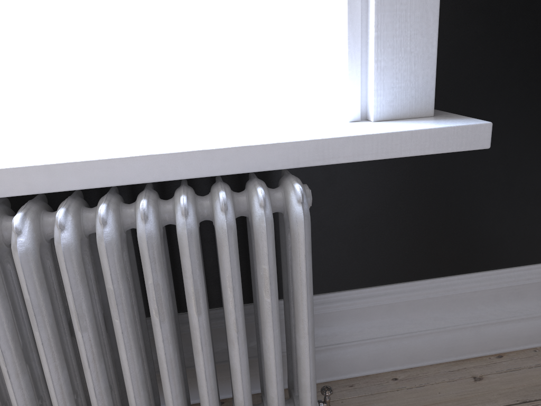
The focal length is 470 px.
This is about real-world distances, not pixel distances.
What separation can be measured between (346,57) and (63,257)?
2.80 ft

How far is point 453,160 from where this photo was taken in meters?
1.51

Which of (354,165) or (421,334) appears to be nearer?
(354,165)

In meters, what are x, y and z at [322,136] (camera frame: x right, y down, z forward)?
(0.12, -0.18, 1.12)

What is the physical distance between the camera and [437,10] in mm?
1209

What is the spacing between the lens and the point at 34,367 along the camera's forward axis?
46.8 inches

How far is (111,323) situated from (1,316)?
30 centimetres

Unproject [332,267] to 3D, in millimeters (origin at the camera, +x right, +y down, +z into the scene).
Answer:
(206, 184, 1557)

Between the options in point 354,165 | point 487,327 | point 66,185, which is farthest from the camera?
point 487,327

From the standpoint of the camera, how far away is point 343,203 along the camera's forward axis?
1.49 metres

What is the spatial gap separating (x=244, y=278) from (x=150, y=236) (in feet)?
1.81

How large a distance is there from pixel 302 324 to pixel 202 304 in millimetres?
255

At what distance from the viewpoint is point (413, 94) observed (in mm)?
1270

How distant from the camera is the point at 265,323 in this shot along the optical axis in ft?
3.75

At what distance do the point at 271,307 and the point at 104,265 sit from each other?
1.29 ft

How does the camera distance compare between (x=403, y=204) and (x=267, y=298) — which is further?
(x=403, y=204)

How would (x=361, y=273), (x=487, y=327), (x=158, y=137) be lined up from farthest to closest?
(x=487, y=327) > (x=361, y=273) > (x=158, y=137)

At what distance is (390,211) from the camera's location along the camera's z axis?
5.01 feet

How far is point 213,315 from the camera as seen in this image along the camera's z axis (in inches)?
60.3

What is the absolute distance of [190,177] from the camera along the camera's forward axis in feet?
3.55

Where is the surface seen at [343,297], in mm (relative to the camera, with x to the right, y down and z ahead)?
(249, 289, 1592)

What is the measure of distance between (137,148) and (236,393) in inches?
26.1

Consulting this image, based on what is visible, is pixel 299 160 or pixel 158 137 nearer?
pixel 299 160
